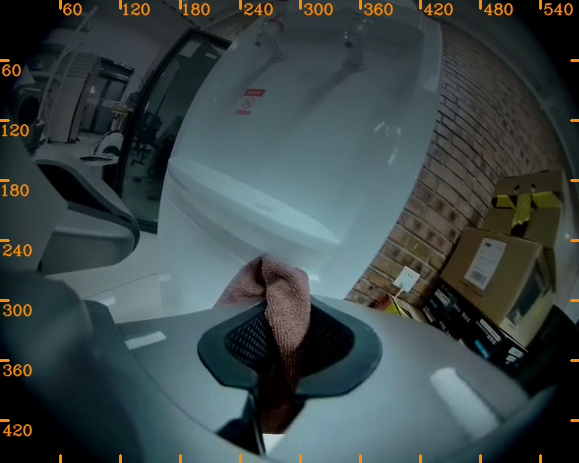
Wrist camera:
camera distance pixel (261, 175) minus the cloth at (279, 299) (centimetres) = 6
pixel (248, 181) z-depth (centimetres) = 15
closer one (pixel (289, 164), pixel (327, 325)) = pixel (327, 325)
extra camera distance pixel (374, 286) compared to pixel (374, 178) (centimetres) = 38
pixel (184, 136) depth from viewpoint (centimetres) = 15
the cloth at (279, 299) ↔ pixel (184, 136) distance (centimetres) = 24
